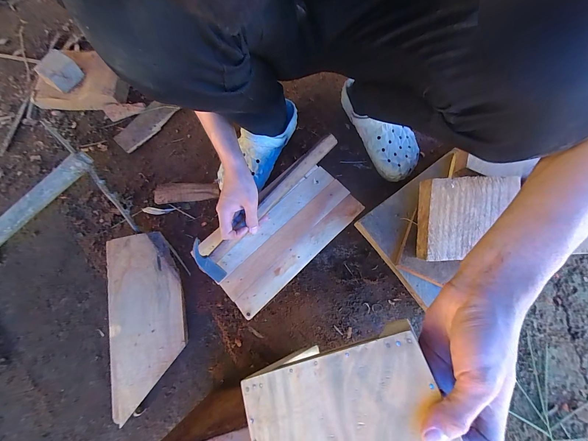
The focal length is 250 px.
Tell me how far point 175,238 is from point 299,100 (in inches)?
18.84

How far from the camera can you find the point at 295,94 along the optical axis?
0.679 m

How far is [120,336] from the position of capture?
0.488 metres

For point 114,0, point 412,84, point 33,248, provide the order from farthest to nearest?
point 33,248 > point 412,84 > point 114,0

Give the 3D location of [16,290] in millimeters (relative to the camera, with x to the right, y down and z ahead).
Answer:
(-628, 159, 565)

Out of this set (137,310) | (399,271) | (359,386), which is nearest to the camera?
(359,386)

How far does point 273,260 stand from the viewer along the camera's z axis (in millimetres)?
497

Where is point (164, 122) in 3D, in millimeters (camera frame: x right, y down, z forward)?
(-346, -261, 665)

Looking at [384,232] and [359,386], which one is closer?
[359,386]

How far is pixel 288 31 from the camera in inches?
12.52

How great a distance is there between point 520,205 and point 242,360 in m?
0.516

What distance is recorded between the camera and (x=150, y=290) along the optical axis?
19.95 inches

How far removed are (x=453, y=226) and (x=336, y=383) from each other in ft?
0.960

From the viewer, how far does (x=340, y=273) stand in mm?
557

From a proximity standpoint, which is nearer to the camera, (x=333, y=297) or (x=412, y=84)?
(x=412, y=84)

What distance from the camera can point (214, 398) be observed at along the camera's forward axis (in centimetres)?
43.9

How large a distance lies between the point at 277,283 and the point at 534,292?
36.6 cm

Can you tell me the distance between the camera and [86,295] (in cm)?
55.9

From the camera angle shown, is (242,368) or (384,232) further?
(242,368)

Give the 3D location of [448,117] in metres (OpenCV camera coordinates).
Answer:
(0.160, -0.106, 0.258)

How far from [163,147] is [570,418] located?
1.048m

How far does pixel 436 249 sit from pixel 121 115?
79.3 cm

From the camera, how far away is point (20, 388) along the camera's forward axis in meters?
0.504
